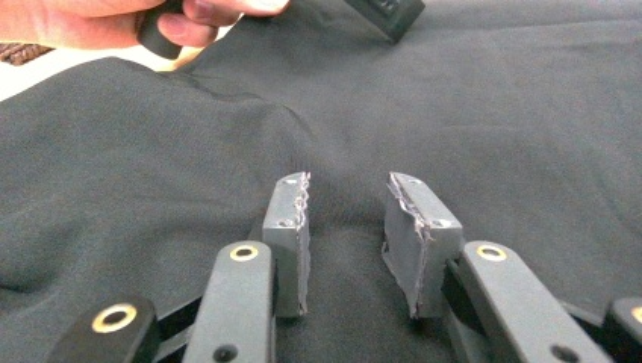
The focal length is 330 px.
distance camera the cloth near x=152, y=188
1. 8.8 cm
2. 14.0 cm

2

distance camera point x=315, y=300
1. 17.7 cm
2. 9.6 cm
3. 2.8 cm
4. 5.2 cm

2

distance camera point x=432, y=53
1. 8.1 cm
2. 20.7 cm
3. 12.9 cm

2

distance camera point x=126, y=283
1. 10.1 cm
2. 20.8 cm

1

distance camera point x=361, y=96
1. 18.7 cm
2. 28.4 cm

1

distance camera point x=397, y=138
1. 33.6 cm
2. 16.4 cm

2

